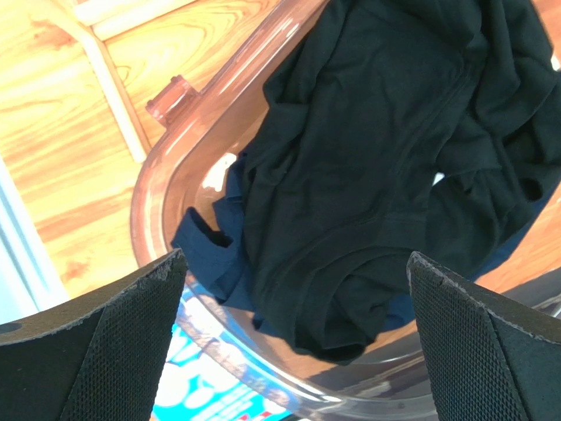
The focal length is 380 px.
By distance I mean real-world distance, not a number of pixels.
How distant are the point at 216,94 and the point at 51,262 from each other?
265 mm

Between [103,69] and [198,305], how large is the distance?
24.4 cm

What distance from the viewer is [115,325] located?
0.306 feet

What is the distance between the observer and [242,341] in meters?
0.354

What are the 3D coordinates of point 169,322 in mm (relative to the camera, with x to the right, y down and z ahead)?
(-38, 38, 131)

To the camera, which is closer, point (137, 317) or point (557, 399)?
point (557, 399)

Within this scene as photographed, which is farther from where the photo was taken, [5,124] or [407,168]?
[5,124]

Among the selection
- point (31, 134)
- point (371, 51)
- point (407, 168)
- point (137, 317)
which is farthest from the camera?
point (31, 134)

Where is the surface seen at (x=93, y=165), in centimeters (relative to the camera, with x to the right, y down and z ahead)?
(-19.3, -4.6, 40.0)

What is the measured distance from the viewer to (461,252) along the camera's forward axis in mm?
296

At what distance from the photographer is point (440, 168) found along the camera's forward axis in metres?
0.284

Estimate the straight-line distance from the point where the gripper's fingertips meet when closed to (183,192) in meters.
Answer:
0.191

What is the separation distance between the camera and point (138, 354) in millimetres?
106

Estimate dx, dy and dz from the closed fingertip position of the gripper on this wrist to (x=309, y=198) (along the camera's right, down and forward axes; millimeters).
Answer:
(20, -31, 188)

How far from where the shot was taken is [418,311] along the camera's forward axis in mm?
132

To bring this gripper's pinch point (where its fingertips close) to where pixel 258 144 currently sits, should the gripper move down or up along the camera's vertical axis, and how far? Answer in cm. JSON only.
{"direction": "up", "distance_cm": 7.9}

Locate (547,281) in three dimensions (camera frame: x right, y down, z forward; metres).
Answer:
(0.293, 0.078, 0.398)

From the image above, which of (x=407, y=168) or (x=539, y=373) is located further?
(x=407, y=168)

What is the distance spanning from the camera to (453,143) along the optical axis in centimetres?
28.6

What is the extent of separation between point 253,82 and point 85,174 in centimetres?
21.8

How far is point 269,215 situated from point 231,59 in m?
0.136

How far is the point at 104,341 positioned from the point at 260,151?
10.43 inches

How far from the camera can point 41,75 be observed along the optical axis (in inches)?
15.62

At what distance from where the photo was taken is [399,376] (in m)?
0.398

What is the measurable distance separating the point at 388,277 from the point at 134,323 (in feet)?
0.770

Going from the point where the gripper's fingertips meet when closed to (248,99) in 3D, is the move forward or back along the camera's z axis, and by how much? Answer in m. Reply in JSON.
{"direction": "forward", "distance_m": 0.152}

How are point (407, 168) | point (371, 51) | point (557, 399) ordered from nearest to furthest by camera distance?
point (557, 399) → point (407, 168) → point (371, 51)
